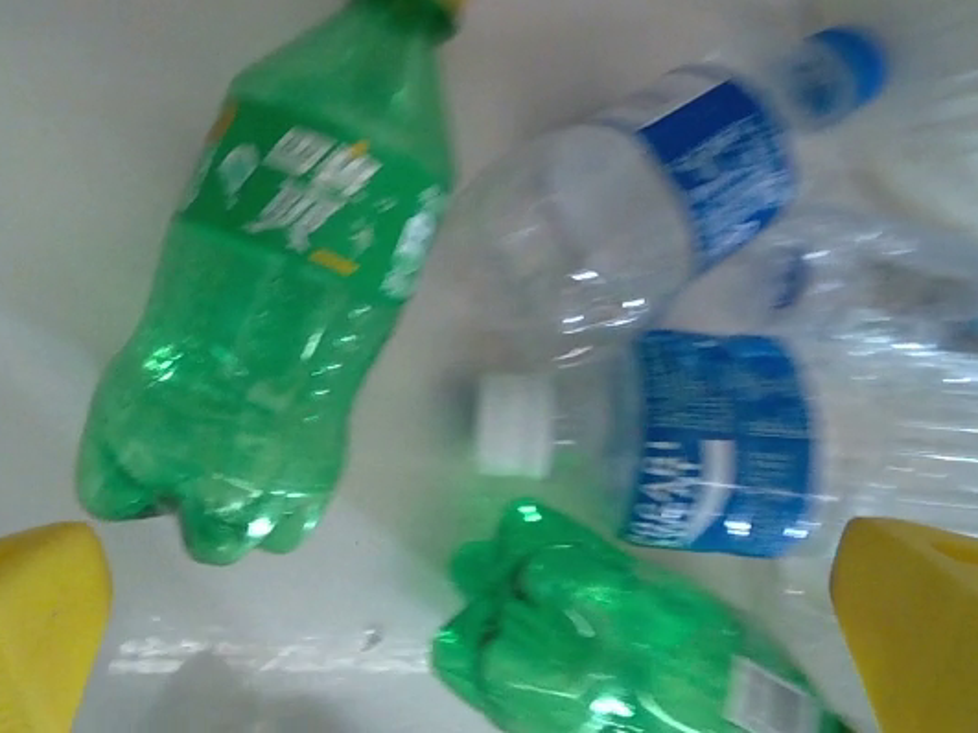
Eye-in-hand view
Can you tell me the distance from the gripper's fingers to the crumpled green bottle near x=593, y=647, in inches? 4.3
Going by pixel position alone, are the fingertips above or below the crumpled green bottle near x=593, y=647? above
